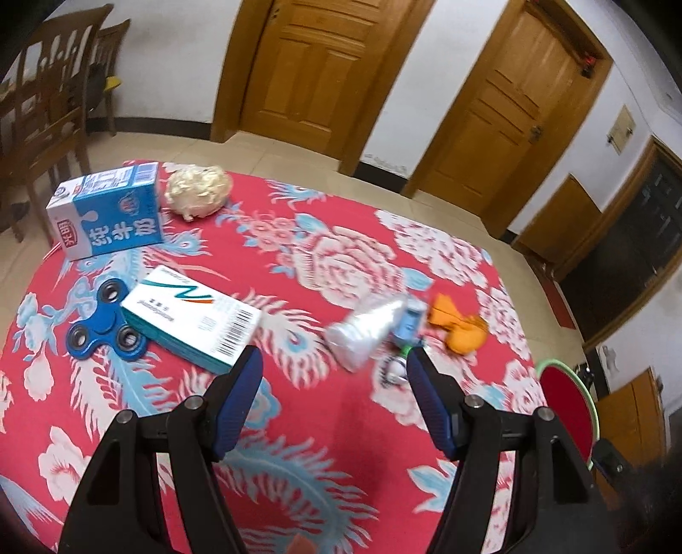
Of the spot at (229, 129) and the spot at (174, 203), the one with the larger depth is the spot at (229, 129).
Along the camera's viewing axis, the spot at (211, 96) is 116.8 centimeters out.
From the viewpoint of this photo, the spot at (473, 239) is 170.0 centimeters away.
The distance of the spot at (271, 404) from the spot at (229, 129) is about 186.5 centimeters.
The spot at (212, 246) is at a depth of 21.5 centimeters.
